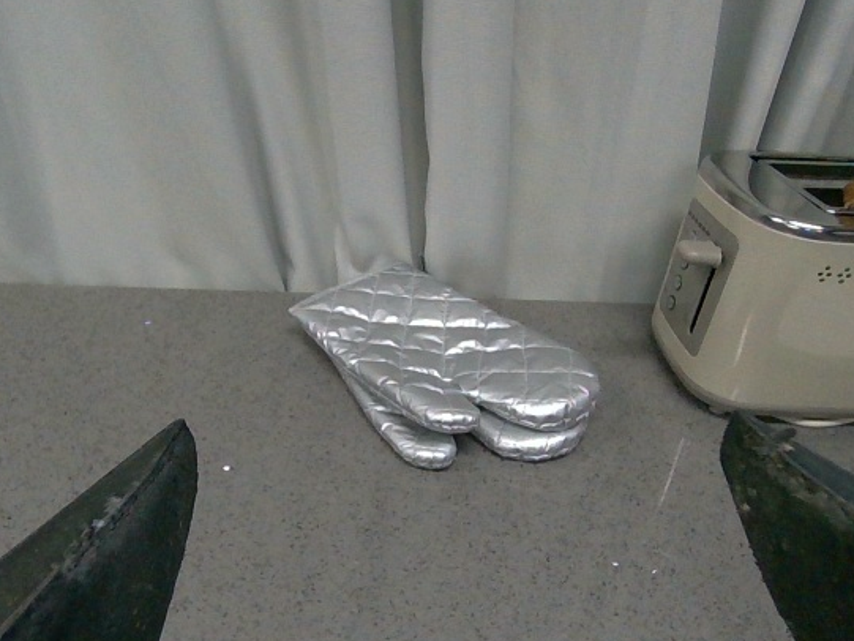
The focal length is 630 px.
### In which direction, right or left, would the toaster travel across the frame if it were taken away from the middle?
right

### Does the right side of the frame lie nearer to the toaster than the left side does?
yes

